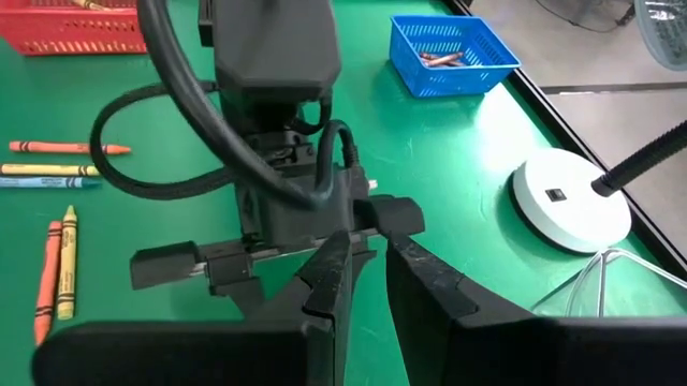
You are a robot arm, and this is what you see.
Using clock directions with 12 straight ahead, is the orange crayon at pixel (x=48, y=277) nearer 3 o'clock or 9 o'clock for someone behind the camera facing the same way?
9 o'clock
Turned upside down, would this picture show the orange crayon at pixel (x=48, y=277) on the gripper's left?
no
